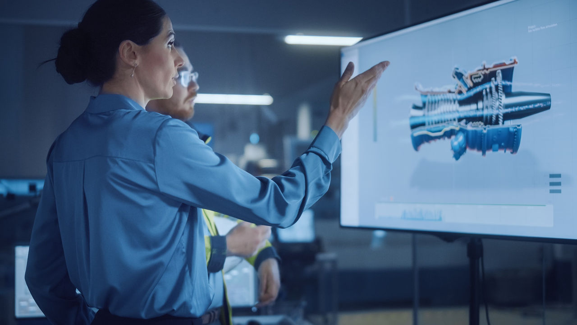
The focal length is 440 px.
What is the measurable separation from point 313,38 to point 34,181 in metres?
1.48

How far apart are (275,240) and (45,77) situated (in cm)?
145

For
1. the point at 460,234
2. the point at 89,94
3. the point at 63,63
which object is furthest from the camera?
the point at 89,94

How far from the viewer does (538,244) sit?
2279mm

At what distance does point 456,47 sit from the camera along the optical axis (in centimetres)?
138

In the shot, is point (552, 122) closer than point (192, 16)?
Yes

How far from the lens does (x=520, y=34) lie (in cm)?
121

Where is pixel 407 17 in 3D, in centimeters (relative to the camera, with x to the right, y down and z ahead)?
(61, -73, 224)

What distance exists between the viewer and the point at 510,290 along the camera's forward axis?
2518 mm

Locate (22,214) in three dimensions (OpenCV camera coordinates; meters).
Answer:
(-1.19, 0.23, 1.98)

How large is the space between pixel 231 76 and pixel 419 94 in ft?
3.45

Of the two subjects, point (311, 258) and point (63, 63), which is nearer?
point (63, 63)

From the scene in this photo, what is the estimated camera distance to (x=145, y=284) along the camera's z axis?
3.08 ft

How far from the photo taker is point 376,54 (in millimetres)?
1636

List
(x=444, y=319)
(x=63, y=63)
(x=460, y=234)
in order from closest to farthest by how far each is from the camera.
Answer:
(x=63, y=63)
(x=460, y=234)
(x=444, y=319)

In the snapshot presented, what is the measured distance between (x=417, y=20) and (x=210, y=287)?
1753mm

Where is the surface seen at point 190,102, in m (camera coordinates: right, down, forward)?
(-0.39, -0.24, 1.74)

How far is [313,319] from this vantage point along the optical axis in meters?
2.94

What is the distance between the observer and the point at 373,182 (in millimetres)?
1639

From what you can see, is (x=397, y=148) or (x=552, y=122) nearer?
(x=552, y=122)

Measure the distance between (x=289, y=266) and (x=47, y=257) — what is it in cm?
175

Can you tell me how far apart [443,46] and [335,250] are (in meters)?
1.71

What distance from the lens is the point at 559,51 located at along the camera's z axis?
3.68 feet
